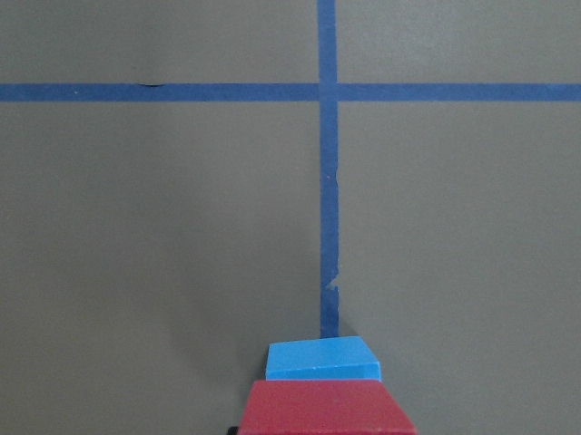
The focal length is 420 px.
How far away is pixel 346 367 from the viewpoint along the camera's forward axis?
7.02 inches

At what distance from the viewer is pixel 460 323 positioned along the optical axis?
0.226 m

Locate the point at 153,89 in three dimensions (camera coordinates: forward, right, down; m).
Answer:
(0.227, -0.073, -0.070)

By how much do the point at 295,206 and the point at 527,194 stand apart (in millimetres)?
127

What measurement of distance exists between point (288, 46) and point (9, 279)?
19.4cm

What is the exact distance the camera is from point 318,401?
0.466 feet

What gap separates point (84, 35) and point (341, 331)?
0.211 meters

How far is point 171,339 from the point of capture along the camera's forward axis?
0.222 metres

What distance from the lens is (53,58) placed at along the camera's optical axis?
0.226 metres

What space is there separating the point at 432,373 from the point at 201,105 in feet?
0.622

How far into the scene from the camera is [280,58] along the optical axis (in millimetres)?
229

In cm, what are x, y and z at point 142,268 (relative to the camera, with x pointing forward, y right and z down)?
(22.3, -7.8, 2.6)

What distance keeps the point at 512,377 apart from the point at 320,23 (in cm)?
21.8

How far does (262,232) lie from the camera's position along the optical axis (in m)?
0.225

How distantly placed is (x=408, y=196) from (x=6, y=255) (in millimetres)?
216

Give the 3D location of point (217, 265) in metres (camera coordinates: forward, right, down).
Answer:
(0.224, -0.039, 0.024)

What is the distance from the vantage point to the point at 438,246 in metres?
0.227

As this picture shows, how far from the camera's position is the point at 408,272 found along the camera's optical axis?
22.6 cm
